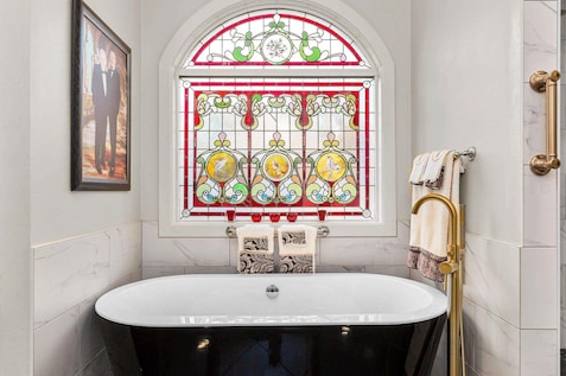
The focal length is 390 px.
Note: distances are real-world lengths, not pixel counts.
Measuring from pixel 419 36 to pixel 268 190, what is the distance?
1.37 m

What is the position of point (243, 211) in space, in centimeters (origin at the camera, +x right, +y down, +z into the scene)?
(-26, 16, 265)

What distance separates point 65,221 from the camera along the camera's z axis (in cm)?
165

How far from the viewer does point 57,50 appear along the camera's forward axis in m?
1.60

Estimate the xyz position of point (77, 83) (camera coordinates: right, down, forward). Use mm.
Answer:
(-899, -457, 1718)

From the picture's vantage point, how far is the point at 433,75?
2.26 meters

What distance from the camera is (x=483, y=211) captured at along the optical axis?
1.73 m

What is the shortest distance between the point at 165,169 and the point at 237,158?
478 mm

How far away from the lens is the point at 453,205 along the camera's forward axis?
1.64m

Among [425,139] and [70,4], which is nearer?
[70,4]

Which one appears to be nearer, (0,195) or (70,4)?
(0,195)

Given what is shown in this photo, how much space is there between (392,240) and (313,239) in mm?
532

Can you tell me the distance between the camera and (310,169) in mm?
2666

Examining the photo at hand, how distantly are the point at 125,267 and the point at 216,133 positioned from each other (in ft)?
3.36

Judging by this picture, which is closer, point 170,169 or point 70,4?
point 70,4

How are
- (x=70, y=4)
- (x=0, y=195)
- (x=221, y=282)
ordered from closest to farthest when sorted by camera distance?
(x=0, y=195)
(x=70, y=4)
(x=221, y=282)

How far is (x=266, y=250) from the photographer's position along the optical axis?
2.46 metres

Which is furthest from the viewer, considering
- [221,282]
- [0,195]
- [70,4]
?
[221,282]

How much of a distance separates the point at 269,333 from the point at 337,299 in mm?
910

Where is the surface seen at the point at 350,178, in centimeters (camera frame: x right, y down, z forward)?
(46, -6, 267)

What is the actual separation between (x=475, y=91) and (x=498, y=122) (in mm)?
261

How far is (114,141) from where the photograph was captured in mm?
2136

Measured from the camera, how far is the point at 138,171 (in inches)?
99.2
